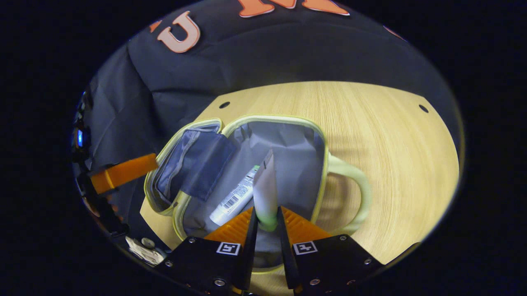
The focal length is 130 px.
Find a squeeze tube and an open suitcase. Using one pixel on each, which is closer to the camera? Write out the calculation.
Squeeze tube: at (265, 193), depth ≈ 11.4 cm
Open suitcase: at (284, 123), depth ≈ 24.3 cm
Compare the depths: 11.4 < 24.3
Closer: squeeze tube
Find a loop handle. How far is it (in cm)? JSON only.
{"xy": [354, 193], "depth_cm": 17.6}
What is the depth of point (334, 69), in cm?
33.2
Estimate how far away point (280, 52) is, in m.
0.325
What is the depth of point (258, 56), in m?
0.356
